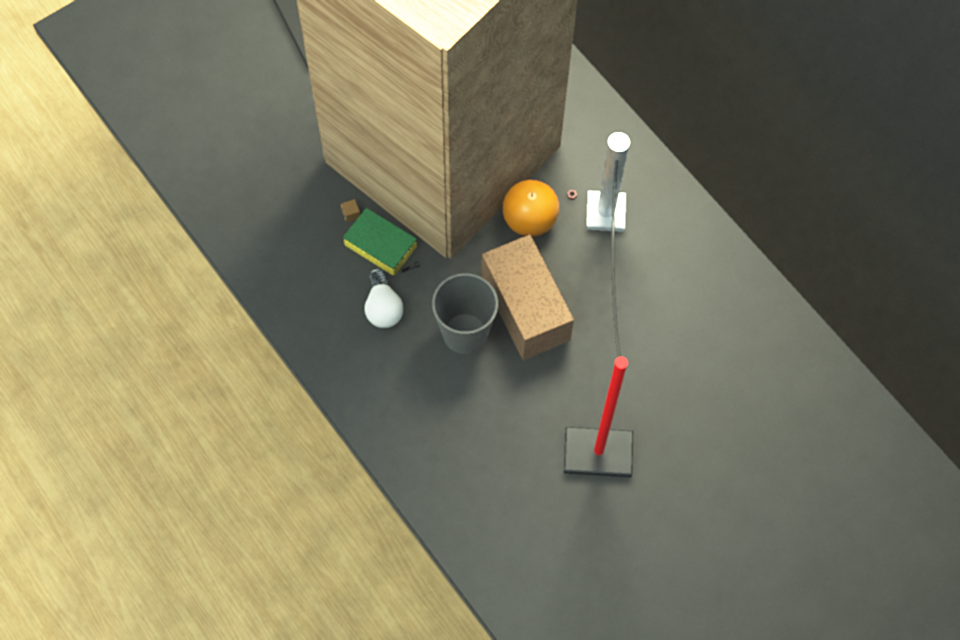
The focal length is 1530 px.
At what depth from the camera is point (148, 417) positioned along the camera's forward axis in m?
2.897

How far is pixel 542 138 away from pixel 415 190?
8.84 inches

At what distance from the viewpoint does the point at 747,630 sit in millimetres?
2071

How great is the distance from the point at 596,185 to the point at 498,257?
234mm

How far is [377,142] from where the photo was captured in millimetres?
2130

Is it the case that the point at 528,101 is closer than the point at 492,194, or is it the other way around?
the point at 528,101

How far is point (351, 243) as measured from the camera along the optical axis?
2.267 m

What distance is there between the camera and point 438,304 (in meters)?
2.165

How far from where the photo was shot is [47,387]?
291.9 cm

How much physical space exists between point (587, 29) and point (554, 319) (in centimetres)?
91.2

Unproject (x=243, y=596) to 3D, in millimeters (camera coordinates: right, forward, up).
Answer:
(-427, 2765, -499)

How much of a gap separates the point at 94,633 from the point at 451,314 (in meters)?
0.998

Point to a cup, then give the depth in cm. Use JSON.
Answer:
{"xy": [465, 311], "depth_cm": 223.8}

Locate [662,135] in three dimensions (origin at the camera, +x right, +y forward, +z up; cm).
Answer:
(34.3, 287.8, 34.6)

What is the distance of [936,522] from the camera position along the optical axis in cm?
213.2

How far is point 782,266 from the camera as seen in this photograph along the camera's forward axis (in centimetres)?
277.0

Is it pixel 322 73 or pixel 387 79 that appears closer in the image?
pixel 387 79

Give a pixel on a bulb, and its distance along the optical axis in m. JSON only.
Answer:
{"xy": [382, 301], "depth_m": 2.196}

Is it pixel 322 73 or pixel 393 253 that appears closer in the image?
pixel 322 73
